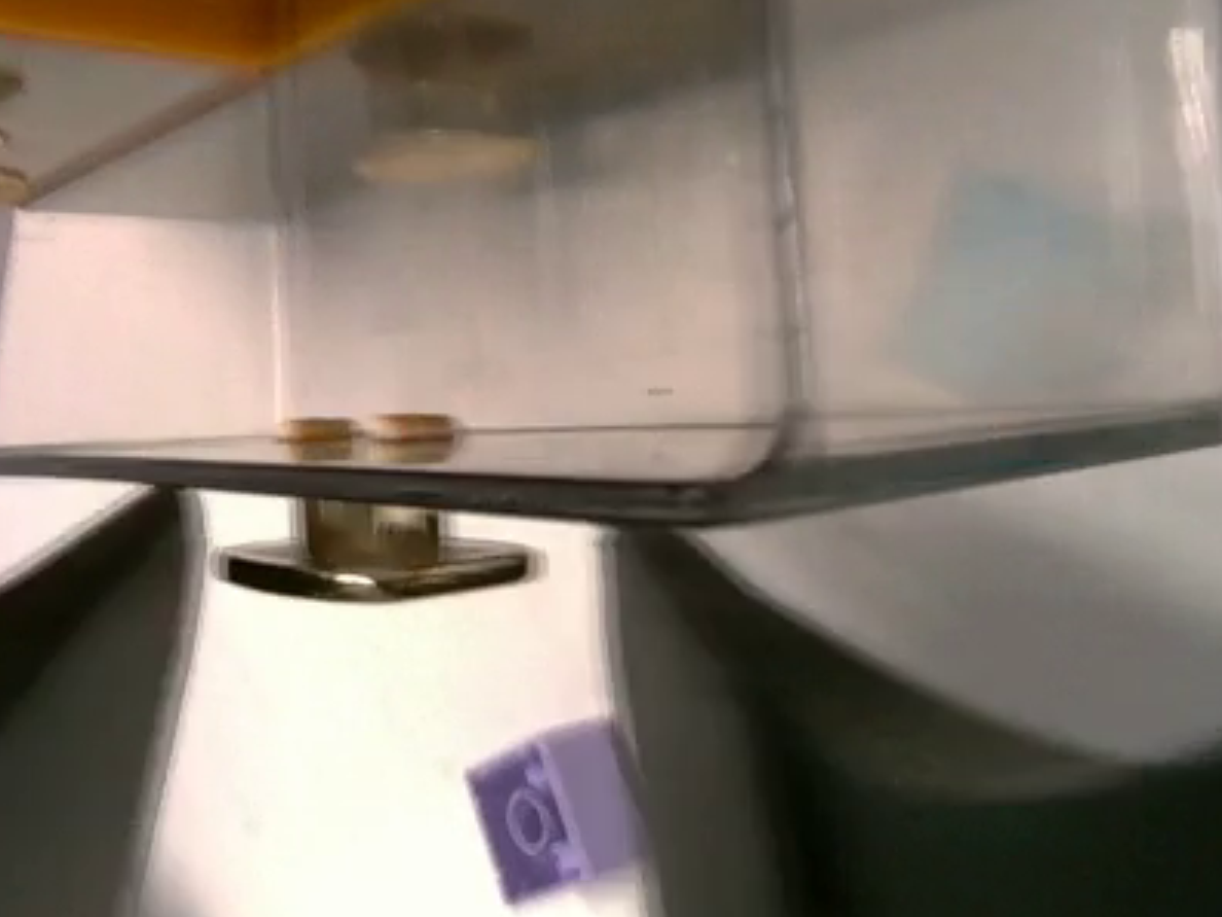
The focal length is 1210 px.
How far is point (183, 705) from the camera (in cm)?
45.9
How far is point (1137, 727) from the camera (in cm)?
18.4
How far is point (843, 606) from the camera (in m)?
0.226
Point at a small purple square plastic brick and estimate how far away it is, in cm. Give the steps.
Position in the image: (556, 810)
Edges: (536, 738), (583, 882)
Size in pixels = sqrt((583 - 536)**2 + (882 - 738)**2) = 151 px
True size ~ 3.1 cm
Distance from the camera = focal length * true size / size in pixels = 1210 * 3.1 / 151 = 24.8 cm
